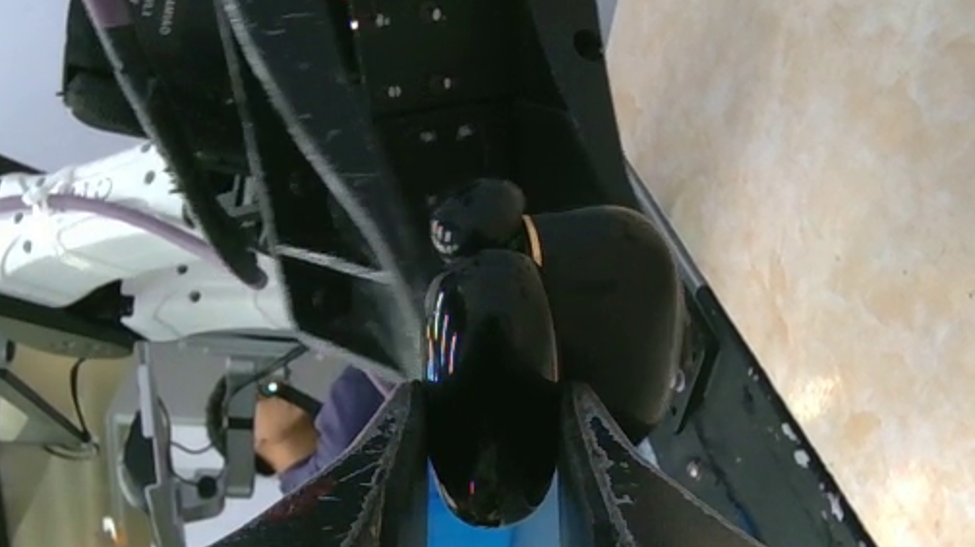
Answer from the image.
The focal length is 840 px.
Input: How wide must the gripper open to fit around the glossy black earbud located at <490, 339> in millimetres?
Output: about 21 mm
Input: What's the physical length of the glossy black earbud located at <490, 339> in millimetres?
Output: about 44 mm
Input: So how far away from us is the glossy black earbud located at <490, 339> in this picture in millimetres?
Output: about 126 mm
